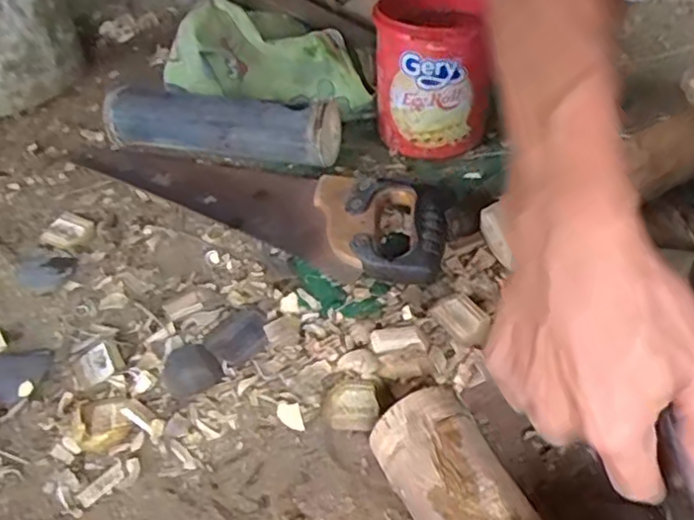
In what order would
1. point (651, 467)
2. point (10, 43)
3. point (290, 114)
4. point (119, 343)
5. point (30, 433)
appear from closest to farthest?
point (651, 467)
point (30, 433)
point (119, 343)
point (290, 114)
point (10, 43)

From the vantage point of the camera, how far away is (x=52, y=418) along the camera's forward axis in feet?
1.675

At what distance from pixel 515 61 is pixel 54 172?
63.2cm

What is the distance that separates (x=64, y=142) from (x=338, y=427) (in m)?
0.546

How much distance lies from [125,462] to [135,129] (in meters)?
0.420

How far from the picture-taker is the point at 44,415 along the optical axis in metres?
0.515

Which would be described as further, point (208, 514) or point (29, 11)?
point (29, 11)

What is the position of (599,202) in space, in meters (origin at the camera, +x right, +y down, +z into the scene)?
(0.102, -0.023, 0.257)

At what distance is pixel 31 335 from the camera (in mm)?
586

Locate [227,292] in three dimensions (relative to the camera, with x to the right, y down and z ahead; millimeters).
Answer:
(-111, 30, 595)

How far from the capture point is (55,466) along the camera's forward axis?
1.581 feet

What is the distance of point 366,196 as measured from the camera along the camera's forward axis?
631 millimetres

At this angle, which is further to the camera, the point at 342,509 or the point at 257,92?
the point at 257,92

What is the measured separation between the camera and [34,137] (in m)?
0.814

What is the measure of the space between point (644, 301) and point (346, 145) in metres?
0.555

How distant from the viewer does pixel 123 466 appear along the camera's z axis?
47.3 centimetres

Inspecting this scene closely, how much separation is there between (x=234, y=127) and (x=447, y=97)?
239mm

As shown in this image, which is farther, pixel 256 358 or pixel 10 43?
pixel 10 43

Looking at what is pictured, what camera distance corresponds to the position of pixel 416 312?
566 millimetres

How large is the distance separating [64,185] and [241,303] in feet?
1.018

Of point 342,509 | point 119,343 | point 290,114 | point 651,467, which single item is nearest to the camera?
point 651,467

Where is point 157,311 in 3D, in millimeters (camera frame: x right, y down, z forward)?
(-173, 47, 582)

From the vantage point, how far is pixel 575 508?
0.442 metres
